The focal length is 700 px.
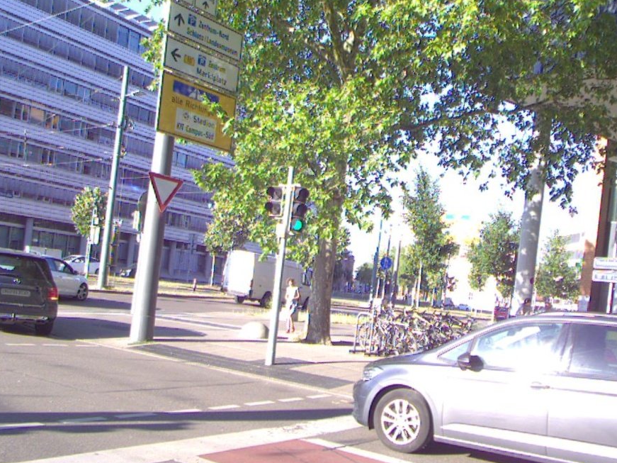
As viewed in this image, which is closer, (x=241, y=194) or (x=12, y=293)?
(x=12, y=293)

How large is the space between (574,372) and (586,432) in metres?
0.53

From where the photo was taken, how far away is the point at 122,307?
84.1 ft

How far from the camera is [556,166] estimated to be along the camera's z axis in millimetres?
20914

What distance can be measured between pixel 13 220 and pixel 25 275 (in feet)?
185

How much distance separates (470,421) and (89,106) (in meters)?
69.0

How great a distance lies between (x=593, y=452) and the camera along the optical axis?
6.03 meters

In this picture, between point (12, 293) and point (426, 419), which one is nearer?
point (426, 419)

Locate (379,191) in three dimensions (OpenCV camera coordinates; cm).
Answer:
(152, -81, 1499)

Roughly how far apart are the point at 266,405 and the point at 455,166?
10.7 metres

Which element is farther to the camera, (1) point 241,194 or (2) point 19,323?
(1) point 241,194

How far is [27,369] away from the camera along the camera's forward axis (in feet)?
32.5

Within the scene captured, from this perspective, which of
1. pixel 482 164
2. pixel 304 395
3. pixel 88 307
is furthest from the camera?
pixel 88 307

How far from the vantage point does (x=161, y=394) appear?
9.18 metres

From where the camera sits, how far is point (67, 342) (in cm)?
1393

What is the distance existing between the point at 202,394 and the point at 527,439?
4731 mm

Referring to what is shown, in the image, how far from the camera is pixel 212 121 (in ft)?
50.8

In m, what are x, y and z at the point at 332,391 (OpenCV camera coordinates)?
(0.38, 2.43, 10.89)

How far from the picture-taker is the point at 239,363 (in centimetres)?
1282

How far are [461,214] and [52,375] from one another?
42.0 metres

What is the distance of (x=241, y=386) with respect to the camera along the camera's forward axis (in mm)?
10750

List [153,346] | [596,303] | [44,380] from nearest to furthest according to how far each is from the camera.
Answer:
[44,380] < [153,346] < [596,303]

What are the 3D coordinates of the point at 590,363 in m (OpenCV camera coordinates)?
(2.60, 1.17, 6.24)
